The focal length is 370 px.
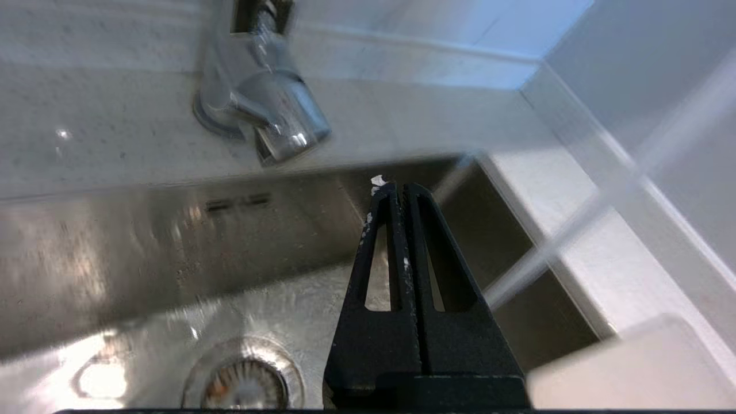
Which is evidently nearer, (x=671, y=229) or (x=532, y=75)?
(x=671, y=229)

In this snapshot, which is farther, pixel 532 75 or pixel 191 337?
pixel 532 75

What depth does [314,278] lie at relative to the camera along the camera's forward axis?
49.6 centimetres

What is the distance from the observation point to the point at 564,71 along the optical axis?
475 mm

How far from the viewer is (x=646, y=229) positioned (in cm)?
43.3

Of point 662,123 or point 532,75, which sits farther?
point 532,75

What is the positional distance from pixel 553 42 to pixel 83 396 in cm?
64.6

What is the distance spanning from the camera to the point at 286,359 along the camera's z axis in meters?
0.42

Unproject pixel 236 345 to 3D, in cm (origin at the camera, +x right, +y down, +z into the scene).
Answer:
(-14.3, 14.6, 41.1)

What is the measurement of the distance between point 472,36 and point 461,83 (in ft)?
0.24

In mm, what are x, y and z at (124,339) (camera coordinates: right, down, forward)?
(-240, 125, 369)

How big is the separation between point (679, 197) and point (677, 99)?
0.351ft

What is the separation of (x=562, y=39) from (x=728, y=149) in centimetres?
21.9

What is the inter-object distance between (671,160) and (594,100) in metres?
0.11

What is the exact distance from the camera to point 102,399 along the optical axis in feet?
1.11

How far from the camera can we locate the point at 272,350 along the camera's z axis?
0.42 m

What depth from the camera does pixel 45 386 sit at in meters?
0.33

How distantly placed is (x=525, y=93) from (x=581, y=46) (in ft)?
0.28

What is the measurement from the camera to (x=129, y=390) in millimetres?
350

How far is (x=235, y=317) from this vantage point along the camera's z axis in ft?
1.39

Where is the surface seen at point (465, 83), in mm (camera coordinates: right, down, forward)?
(137, -180, 514)
